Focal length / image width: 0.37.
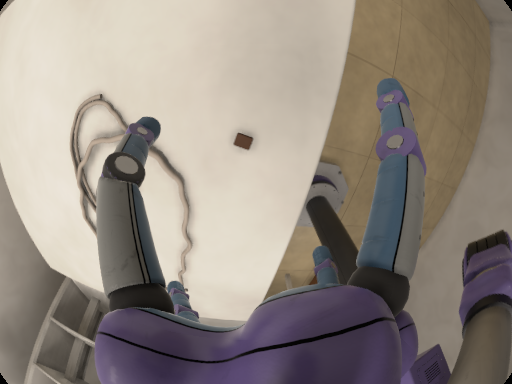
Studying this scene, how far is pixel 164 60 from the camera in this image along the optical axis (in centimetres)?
24.1

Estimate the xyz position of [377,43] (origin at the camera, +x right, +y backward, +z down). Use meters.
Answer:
(0.745, -0.730, -0.910)

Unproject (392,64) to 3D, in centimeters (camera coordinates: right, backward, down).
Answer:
(87.9, -79.2, -82.1)

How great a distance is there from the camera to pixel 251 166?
13.98 inches

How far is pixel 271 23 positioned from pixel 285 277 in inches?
73.50

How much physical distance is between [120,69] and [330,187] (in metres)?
1.110

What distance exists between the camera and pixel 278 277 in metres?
1.746

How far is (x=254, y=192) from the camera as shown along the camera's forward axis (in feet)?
1.263

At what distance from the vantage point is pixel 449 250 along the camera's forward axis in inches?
53.18

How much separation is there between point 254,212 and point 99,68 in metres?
0.457

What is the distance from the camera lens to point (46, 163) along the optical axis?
296mm

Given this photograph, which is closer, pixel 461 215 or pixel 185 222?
pixel 185 222

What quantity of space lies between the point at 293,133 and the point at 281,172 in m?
0.080

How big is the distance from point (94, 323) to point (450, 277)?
4.275 m

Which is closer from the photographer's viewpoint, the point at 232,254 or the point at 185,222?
the point at 185,222

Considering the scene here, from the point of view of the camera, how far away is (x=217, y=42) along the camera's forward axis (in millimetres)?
236

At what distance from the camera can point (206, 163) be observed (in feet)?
1.136

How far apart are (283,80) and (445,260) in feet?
9.003

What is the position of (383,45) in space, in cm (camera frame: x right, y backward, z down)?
(79.5, -73.2, -91.4)

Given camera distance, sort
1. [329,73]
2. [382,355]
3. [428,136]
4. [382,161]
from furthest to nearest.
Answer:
[428,136] > [329,73] > [382,161] > [382,355]

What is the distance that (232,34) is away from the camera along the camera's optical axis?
0.230 meters

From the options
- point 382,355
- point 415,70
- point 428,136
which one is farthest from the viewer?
point 428,136

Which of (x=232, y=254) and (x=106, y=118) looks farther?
(x=232, y=254)
